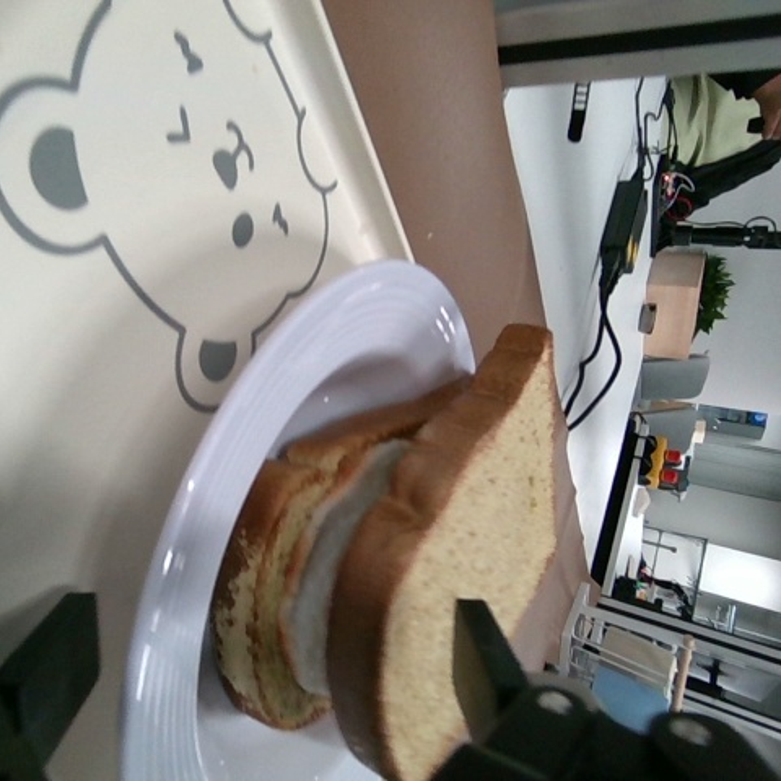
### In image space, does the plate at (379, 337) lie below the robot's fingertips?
no

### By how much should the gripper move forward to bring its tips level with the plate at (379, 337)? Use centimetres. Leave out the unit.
5.2

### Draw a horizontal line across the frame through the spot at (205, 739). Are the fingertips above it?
yes

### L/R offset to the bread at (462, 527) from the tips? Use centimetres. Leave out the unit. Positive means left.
-5.5

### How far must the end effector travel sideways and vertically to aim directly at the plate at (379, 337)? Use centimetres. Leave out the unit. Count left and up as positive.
[-3.1, 7.8]

